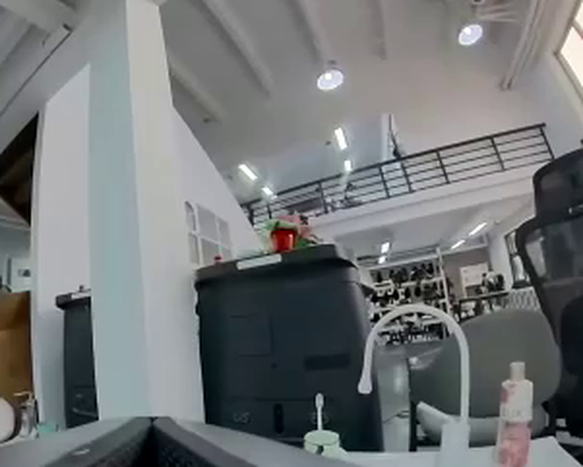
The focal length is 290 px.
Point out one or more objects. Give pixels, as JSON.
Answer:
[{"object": "pink bottle", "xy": [518, 419]}]

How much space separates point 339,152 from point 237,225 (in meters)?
4.073

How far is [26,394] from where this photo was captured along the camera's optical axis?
98.5 centimetres

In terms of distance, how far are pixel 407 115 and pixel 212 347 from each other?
22.129 feet

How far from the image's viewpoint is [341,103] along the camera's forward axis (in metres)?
6.414

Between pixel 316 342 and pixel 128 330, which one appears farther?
pixel 316 342

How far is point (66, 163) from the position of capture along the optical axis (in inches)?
59.71

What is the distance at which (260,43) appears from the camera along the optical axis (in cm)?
538.7

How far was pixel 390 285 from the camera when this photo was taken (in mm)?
5891

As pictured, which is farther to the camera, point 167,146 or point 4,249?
point 4,249

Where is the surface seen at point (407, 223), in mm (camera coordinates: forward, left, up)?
(6146, -2279, 210)

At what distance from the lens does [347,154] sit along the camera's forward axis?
6.712 m

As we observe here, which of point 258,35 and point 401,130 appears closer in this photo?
point 258,35

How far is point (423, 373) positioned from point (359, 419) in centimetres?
24.8

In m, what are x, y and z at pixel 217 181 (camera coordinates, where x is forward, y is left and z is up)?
(3.490, 0.847, 0.644)

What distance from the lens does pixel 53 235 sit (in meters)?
1.287

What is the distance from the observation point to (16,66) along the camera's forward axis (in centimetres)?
128.0

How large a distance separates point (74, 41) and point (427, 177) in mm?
6207
